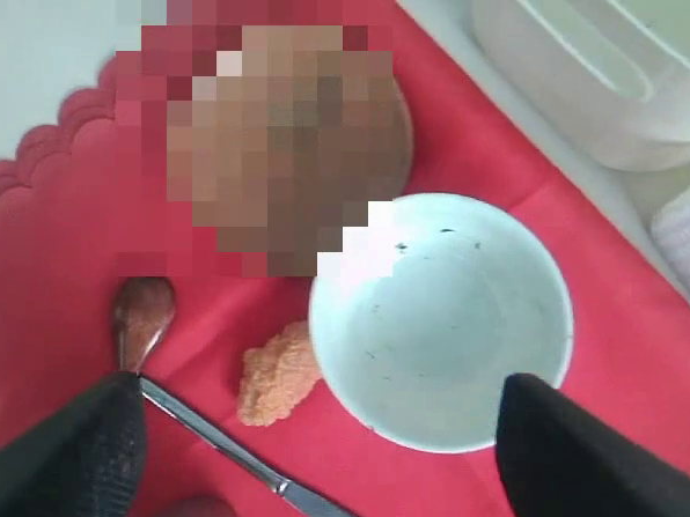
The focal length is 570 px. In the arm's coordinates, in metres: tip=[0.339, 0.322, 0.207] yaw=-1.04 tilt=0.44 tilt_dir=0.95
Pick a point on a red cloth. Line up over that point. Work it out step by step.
Red cloth: pixel (35, 274)
Going straight down, the gripper lands at: (385, 330)
Offset right in the image ≈ -0.229 m
Offset up in the image ≈ 0.028 m
Image right, in the arm's axes = (cos(yaw), sin(yaw)) = (cos(-1.04), sin(-1.04)) = (0.506, -0.862)
Image up, in the arm's axes = (-sin(yaw), cos(yaw)) = (0.862, 0.506)
Move = offset right · image right + offset up · image up = -0.229 · (0.506, -0.862) + 0.028 · (0.862, 0.506) = (-0.092, 0.212) m
Goal = tip + move = (0.339, 0.322) + (-0.092, 0.212) = (0.247, 0.534) m
Distance to move = √((-0.092)² + 0.212²) = 0.231 m
Lined up to begin with (within 0.02 m)? 0.231 ≥ 0.02, so no
